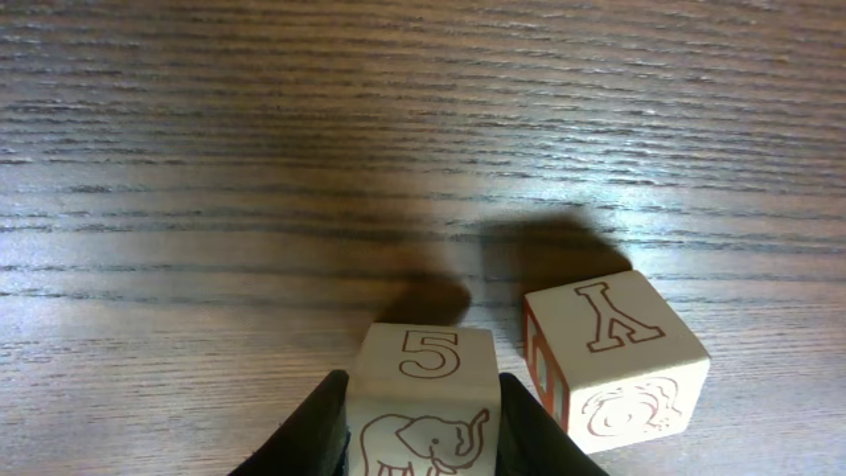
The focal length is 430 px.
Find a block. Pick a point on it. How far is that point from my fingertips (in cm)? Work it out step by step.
Where the fingertips would meet: at (418, 394), depth ≈ 9.5 cm
Block: at (617, 361), depth ≈ 8.8 cm
Forward = object depth - fingertip depth = 8.8 - 9.5 = -0.7 cm
Right of the fingertips ≈ 4.1 cm
Down from the fingertips ≈ -0.9 cm
Straight-line distance = sqrt(forward^2 + right^2 + down^2) = sqrt((-0.7)^2 + 4.1^2 + (-0.9)^2) = 4.3 cm
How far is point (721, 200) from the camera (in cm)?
10.5
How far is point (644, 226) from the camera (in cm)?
10.6
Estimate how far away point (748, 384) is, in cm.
15.5
